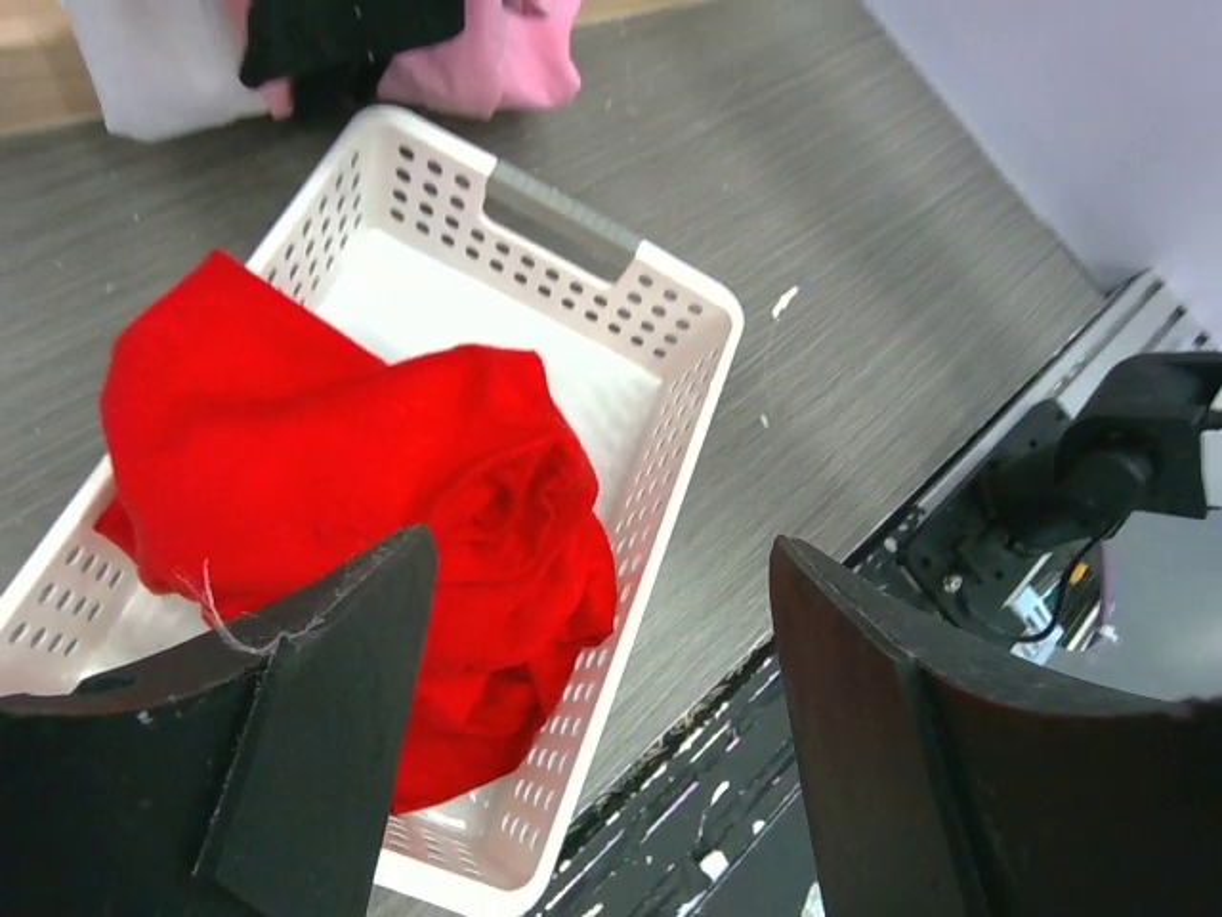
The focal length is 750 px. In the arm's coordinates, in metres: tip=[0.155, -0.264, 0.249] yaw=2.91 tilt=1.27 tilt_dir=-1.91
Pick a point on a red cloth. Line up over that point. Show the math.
Red cloth: pixel (273, 449)
Spot straight below the gripper: (485, 637)
Error right in the picture ~ -0.077 m
Error up in the picture ~ 0.053 m
Picture right, in the arm's axes = (cos(yaw), sin(yaw)) = (cos(2.91), sin(2.91)) = (-0.973, 0.230)
Picture up, in the arm's axes = (-sin(yaw), cos(yaw)) = (-0.230, -0.973)
Move = error right * picture right + error up * picture up = -0.077 * (-0.973, 0.230) + 0.053 * (-0.230, -0.973) = (0.063, -0.069) m
New position = tip + move = (0.155, -0.264) + (0.063, -0.069) = (0.218, -0.333) m
Distance to move = sqrt(0.063**2 + (-0.069)**2) = 0.093 m
Lined up to begin with (within 0.02 m)? 0.093 >= 0.02, so no
